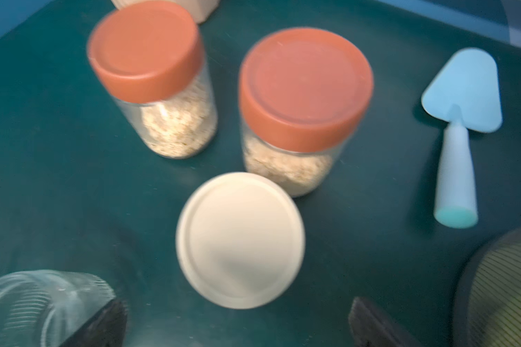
Going left to right through the image, is the lid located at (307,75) the first of the jar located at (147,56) and the lid you would count? no
If you're looking at the lid in the image and want to look at the jar next, which way do you shift your gaze, left or right? left
